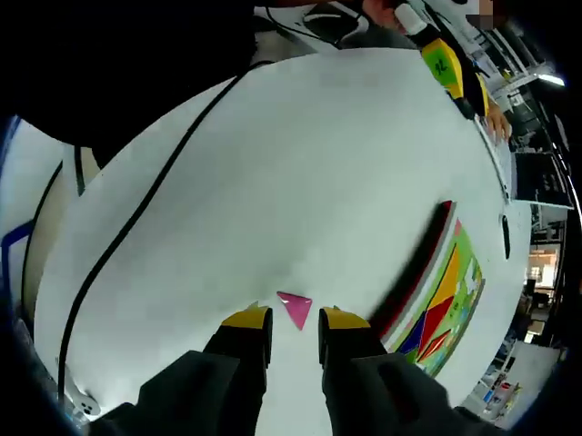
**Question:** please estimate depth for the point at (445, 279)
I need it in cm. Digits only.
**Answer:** 15.7

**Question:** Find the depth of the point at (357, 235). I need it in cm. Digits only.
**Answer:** 16.1

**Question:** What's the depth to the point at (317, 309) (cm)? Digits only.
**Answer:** 14.9

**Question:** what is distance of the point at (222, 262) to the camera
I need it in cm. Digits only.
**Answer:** 13.5

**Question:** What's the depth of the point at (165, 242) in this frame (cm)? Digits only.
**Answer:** 12.5

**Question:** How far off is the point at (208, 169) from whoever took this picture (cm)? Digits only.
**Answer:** 13.7

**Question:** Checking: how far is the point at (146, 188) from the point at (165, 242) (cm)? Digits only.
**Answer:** 4.9

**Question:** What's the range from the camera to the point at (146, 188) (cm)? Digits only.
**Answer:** 12.3

